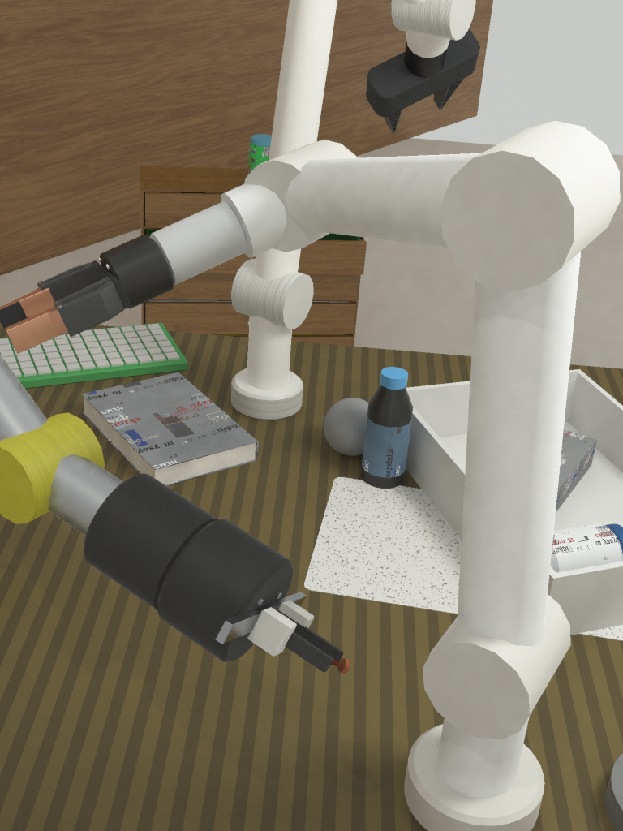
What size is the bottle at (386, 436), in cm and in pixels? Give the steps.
True size ≈ 14.2 cm
Edges: (381, 488), (394, 367)
Apparent size = √((394 - 381)² + (488 - 367)²) = 122 px
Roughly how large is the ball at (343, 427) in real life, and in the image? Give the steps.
True size ≈ 6.4 cm
Edges: (341, 453), (347, 399)
Apparent size = √((347 - 341)² + (453 - 399)²) = 54 px
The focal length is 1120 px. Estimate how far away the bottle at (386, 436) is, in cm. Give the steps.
Depth = focal length · true size / apparent size = 1120 · 14.2 / 122 = 130.4 cm
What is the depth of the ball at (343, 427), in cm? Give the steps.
Depth = focal length · true size / apparent size = 1120 · 6.4 / 54 = 132.7 cm
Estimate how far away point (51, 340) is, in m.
1.528
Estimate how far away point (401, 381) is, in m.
1.236
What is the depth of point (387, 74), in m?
1.421
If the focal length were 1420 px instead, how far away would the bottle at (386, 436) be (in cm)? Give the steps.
Depth = focal length · true size / apparent size = 1420 · 14.2 / 122 = 165.3 cm
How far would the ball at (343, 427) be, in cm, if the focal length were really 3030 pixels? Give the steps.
Depth = focal length · true size / apparent size = 3030 · 6.4 / 54 = 359.1 cm
